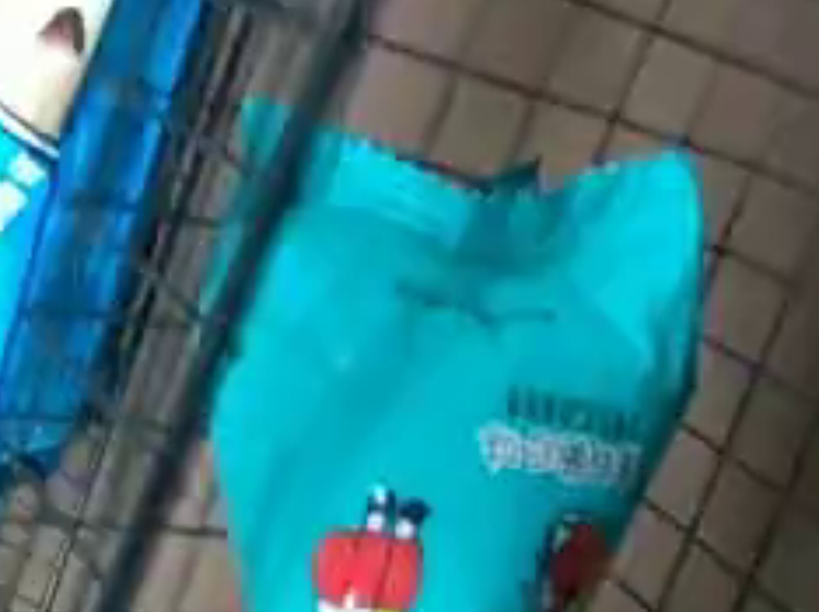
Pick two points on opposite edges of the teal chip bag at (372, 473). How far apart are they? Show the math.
True size ≈ 4.0 cm
Opposite edges: (214, 418), (607, 556)
Apparent size = √((607 - 214)² + (556 - 418)²) = 417 px
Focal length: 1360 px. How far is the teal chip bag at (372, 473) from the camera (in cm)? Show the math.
Distance = focal length · true size / apparent size = 1360 · 4.0 / 417 = 13.0 cm
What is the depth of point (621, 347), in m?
0.13
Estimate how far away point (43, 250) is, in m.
0.29
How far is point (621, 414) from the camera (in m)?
0.13
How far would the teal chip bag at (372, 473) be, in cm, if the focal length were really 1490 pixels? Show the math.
Distance = focal length · true size / apparent size = 1490 · 4.0 / 417 = 14.3 cm
